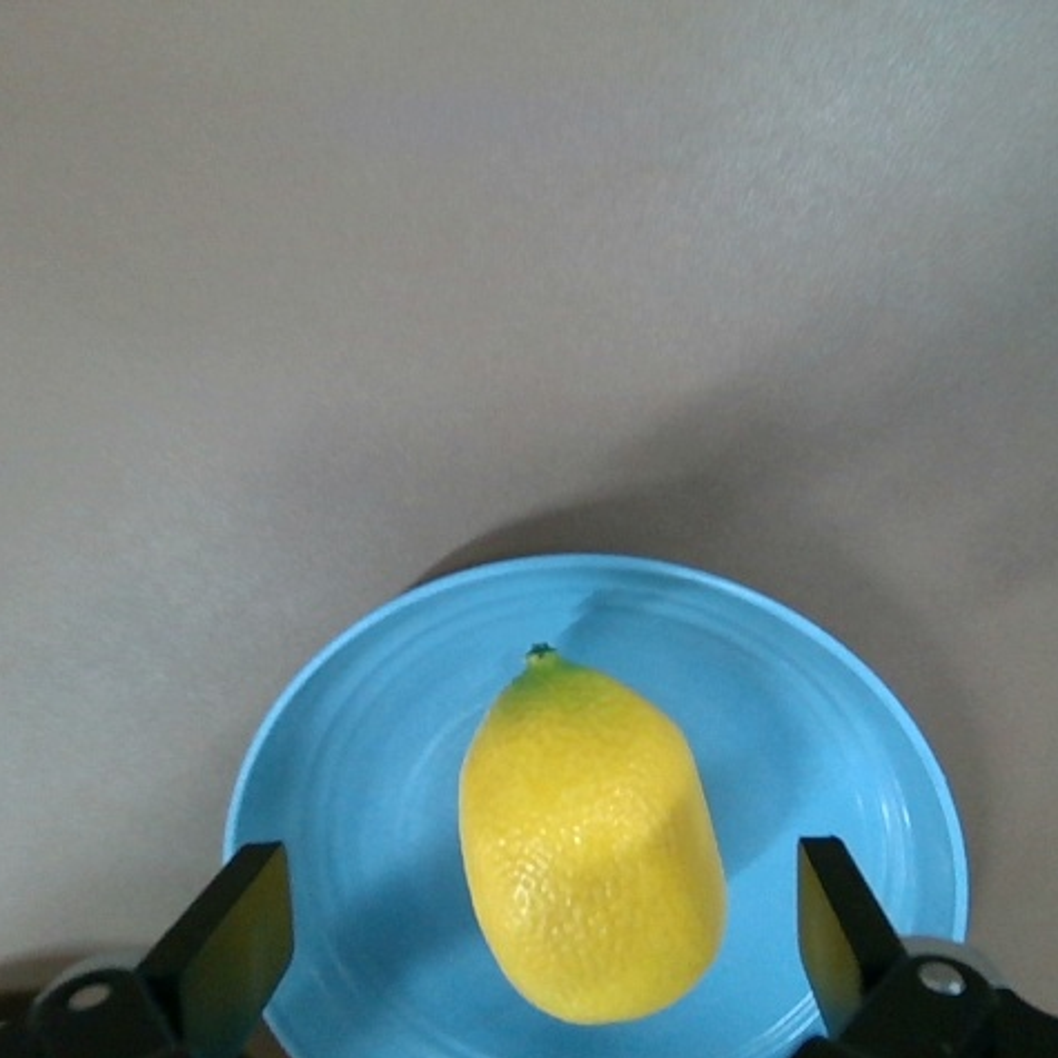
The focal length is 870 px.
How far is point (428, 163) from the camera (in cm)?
21.7
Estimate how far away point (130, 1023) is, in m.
0.10
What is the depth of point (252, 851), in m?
0.14
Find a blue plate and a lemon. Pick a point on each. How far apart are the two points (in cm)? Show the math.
Blue plate: pixel (829, 736), depth ~ 23.0 cm
Lemon: pixel (591, 836), depth ~ 18.1 cm
Gap across the image ~ 6.4 cm
Depth gap = 23.0 - 18.1 = 4.9 cm
Straight-line distance = sqrt(gap across the image**2 + depth gap**2) = sqrt(6.4**2 + 4.9**2) = 8.1 cm
